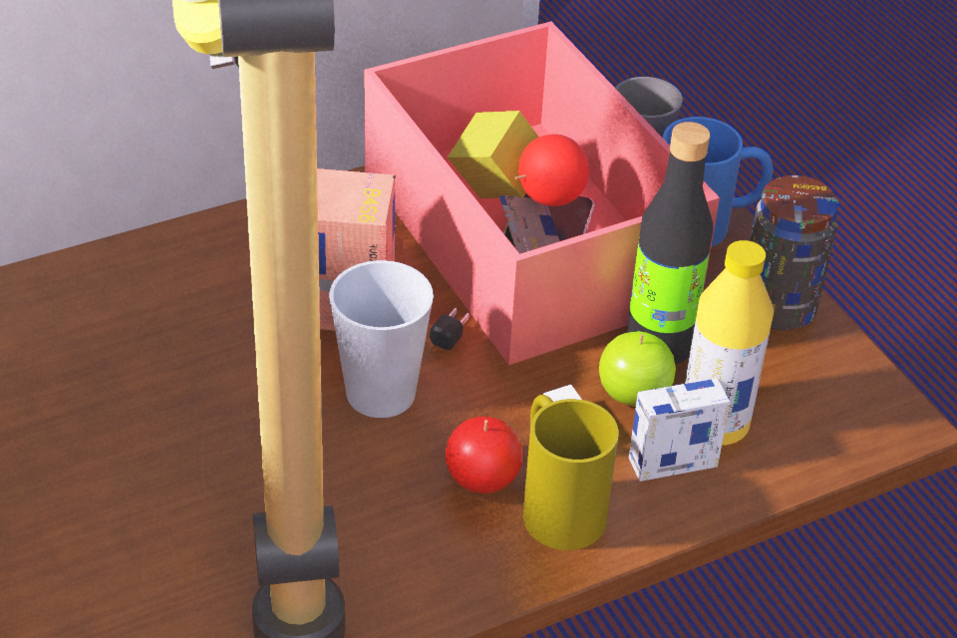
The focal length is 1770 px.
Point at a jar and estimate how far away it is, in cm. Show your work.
Location: (795, 245)
Edge pixels: (774, 328), (804, 177)
Size in the image = √((804 - 774)² + (328 - 177)²) = 154 px
Actual size ≈ 13.9 cm
Distance from the camera = focal length · actual size / size in the image = 1770 · 13.9 / 154 = 159.8 cm
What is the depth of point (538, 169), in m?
1.584
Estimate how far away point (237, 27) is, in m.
0.884
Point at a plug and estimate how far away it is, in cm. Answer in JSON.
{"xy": [447, 330], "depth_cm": 153.8}
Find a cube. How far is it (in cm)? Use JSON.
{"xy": [493, 153], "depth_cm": 160.3}
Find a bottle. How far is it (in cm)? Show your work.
Location: (674, 246)
Edge pixels: (640, 236), (708, 247)
Size in the image = √((708 - 640)² + (247 - 236)²) = 69 px
Actual size ≈ 5.8 cm
Distance from the camera = focal length · actual size / size in the image = 1770 · 5.8 / 69 = 148.8 cm
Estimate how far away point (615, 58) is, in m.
3.152
